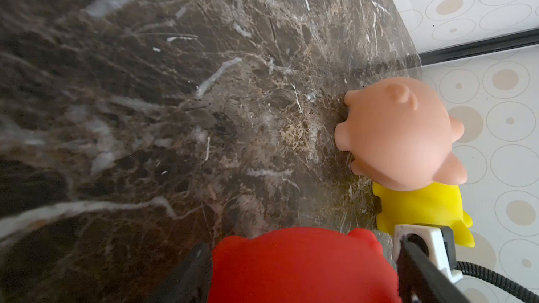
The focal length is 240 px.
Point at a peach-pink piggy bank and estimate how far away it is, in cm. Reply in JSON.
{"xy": [398, 132], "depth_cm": 22.0}
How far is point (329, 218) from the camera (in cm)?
23.9
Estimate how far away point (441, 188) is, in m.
0.292
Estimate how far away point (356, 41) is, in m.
0.331
